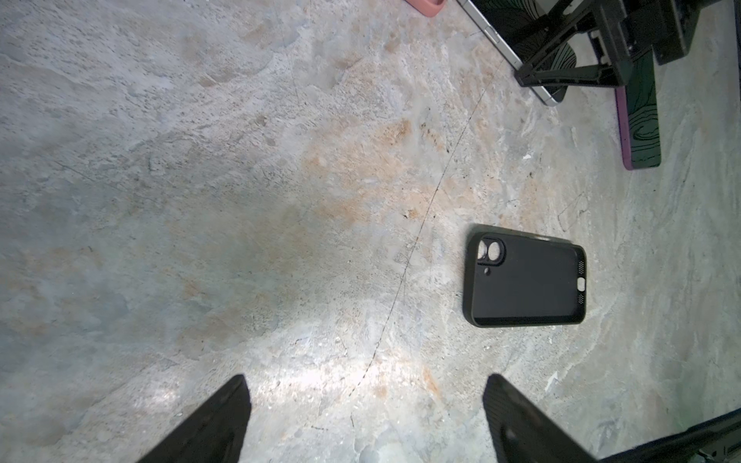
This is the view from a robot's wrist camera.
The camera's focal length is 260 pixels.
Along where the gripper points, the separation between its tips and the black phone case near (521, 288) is 0.131 m.
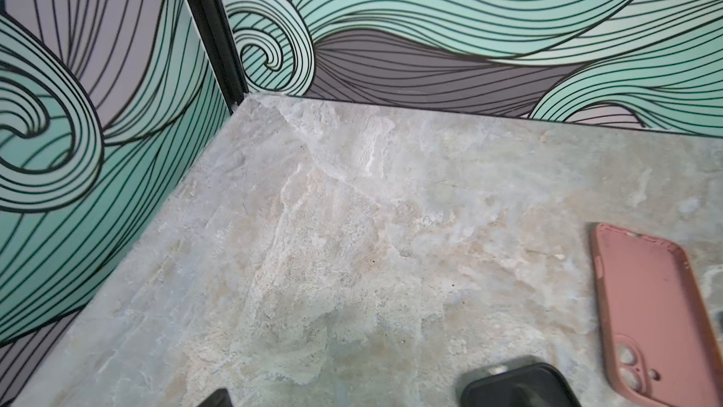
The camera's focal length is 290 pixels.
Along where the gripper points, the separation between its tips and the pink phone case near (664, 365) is 0.080 m.
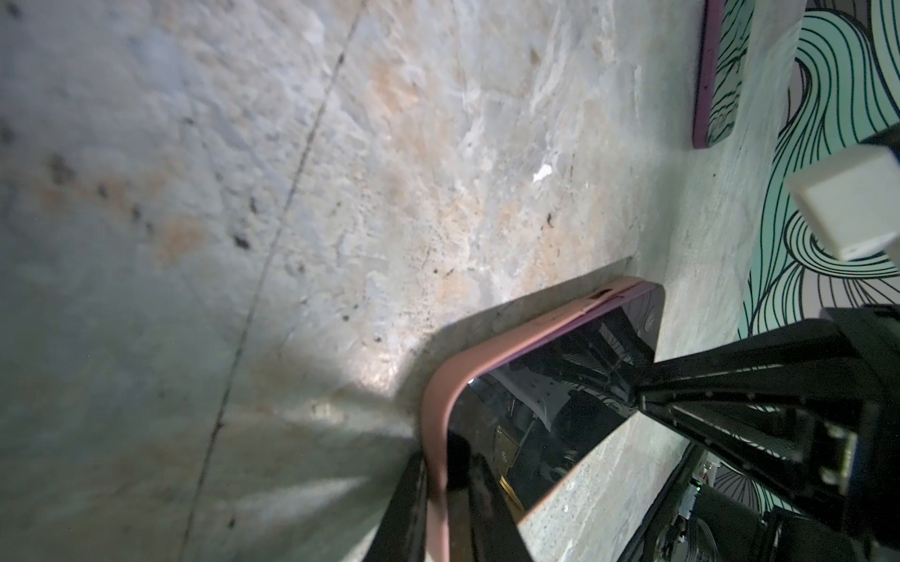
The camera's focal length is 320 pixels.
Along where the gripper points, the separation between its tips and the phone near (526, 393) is 0.016 m.
